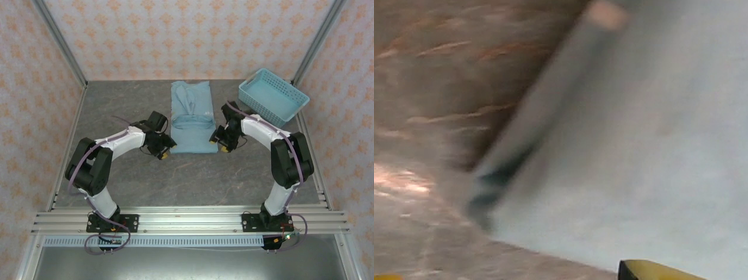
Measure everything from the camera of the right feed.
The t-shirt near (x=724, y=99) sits 13 cm from the camera.
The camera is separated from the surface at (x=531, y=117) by 11 cm.
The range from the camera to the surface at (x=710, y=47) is 12 cm.
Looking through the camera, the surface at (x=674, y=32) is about 11 cm away.
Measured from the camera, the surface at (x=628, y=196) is 13 cm away.
